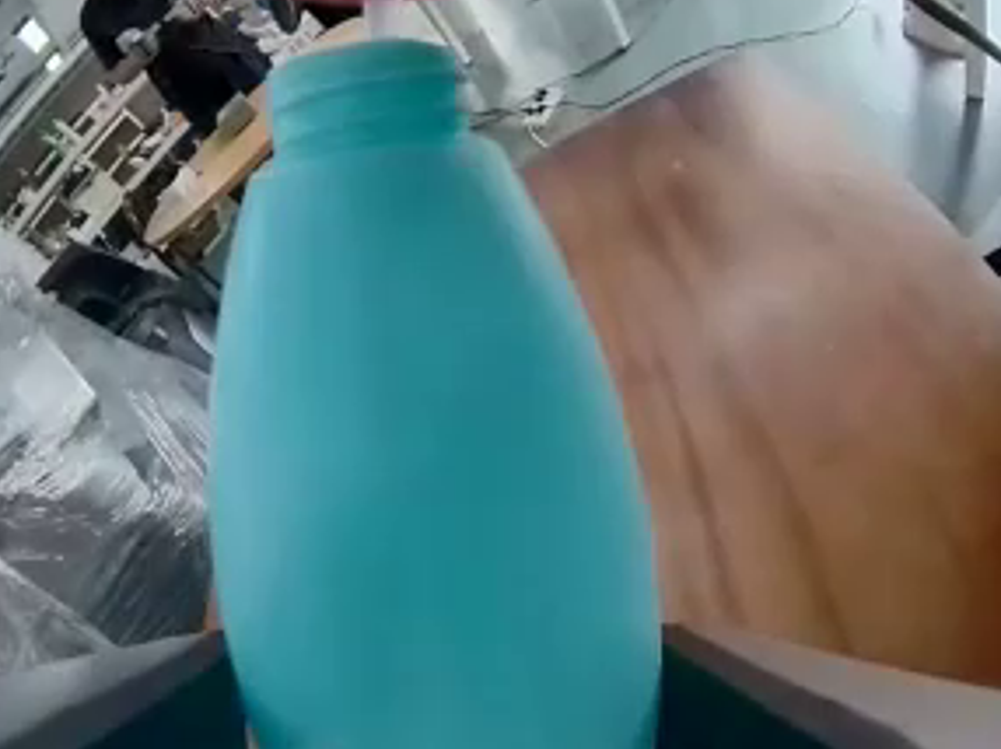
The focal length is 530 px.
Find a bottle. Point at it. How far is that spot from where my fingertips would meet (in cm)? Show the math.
Where the fingertips would meet: at (489, 617), depth ≈ 11.0 cm
Bottle: at (435, 582), depth ≈ 5.7 cm
Ahead = object depth − fingertip depth = 5.7 − 11.0 = -5.3 cm
Right of the fingertips ≈ -1.0 cm
Down from the fingertips ≈ -3.0 cm
Straight-line distance = √(ahead² + right² + down²) = √((-5.3)² + (-1.0)² + (-3.0)²) = 6.2 cm
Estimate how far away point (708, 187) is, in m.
0.346
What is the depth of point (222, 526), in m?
0.066
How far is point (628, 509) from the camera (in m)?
0.067
